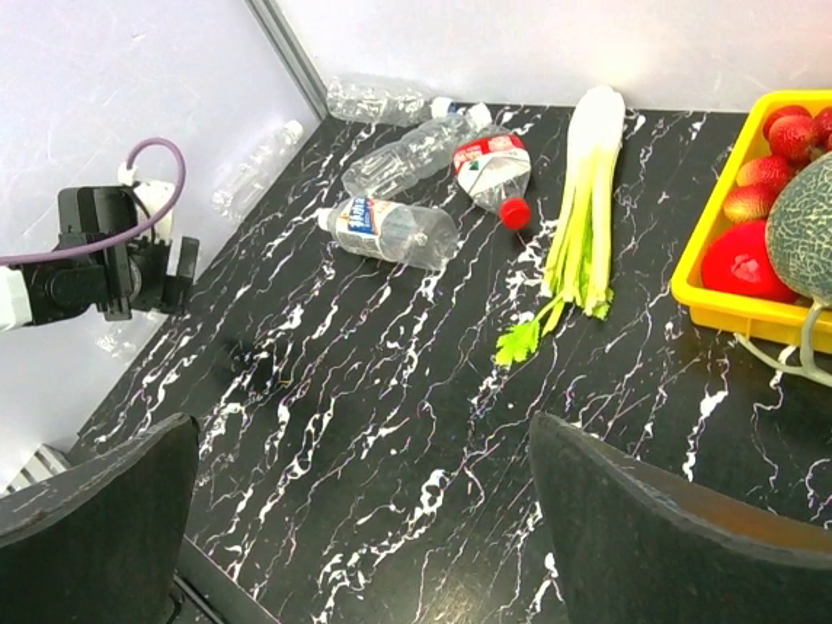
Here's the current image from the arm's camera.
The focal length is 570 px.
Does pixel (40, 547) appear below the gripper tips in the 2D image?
Yes.
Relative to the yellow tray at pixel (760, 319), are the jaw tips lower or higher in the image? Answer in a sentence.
The jaw tips are lower in the image.
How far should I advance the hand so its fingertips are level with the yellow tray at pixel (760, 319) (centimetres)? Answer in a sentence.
Along the gripper's pointing direction, the yellow tray at pixel (760, 319) lies ahead of the fingertips by 22.2 centimetres.
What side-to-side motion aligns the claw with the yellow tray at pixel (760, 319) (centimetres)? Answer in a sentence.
I need to move sideways to line up with the yellow tray at pixel (760, 319), and the move is 30.5 centimetres to the right.
